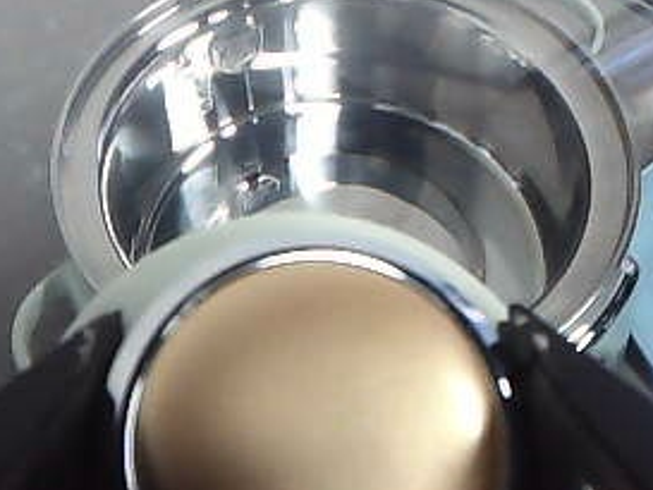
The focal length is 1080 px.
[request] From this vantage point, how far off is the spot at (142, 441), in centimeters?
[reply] About 11 cm from the camera.
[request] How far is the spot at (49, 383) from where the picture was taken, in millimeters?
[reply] I'd say 112 mm.
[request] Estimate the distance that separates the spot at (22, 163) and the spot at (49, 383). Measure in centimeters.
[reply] About 51 cm.
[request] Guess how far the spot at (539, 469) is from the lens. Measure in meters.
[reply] About 0.12 m.
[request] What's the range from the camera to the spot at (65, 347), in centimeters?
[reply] About 12 cm.
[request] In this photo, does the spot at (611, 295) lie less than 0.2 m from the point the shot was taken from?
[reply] Nope
